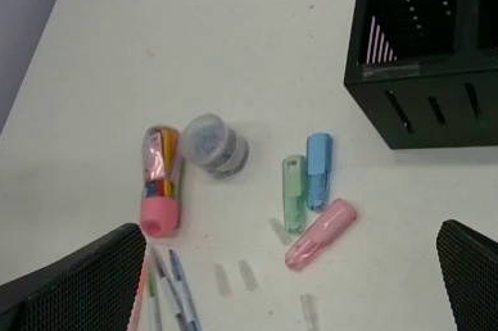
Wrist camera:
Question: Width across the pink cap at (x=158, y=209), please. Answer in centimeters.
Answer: 4.1 centimeters

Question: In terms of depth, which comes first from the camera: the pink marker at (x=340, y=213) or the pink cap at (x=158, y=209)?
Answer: the pink marker

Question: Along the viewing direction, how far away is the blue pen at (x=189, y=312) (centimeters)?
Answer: 53.1 centimeters

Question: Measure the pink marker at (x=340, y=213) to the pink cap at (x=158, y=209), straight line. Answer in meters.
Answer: 0.212 meters

